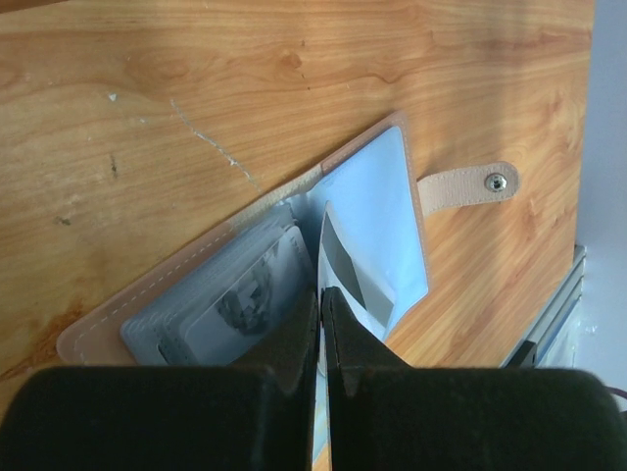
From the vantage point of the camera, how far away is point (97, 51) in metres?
0.105

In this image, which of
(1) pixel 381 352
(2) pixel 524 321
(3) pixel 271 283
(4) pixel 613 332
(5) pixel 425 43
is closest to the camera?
(1) pixel 381 352

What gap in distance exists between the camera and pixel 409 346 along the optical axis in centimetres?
24.2

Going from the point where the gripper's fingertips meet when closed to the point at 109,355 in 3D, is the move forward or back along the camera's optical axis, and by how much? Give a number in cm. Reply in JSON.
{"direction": "back", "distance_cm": 3.2}

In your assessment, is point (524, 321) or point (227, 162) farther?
point (524, 321)

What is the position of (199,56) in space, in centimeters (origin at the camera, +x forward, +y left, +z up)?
(12.4, 3.3, 5.2)

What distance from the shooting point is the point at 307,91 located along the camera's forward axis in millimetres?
156

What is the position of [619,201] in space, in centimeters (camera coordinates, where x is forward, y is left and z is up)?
(49.9, -37.3, 4.1)

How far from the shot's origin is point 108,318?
0.116 meters

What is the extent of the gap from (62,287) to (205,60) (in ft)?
0.243

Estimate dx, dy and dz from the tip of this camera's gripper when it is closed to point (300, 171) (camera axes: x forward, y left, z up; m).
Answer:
(0.011, 0.009, 0.044)

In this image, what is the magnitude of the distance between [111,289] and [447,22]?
202 millimetres

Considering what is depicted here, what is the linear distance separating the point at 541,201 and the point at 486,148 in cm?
13.7

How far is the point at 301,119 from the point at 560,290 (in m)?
0.451

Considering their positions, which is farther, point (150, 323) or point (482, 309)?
point (482, 309)

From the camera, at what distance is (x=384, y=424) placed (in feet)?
0.103

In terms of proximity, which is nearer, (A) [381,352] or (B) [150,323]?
(A) [381,352]

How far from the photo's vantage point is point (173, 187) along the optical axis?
125mm

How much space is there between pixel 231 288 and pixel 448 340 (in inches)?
7.81

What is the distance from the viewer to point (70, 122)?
0.103m

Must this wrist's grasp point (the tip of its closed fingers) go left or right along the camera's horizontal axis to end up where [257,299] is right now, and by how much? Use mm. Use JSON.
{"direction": "left", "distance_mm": 21}

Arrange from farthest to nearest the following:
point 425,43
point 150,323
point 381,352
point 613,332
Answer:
point 613,332
point 425,43
point 150,323
point 381,352

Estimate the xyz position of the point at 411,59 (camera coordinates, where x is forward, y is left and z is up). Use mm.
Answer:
(199, -47, 83)

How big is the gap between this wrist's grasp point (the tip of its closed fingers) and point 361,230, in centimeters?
3.7

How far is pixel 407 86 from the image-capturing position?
200 millimetres

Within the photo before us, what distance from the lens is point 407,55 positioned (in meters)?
0.196
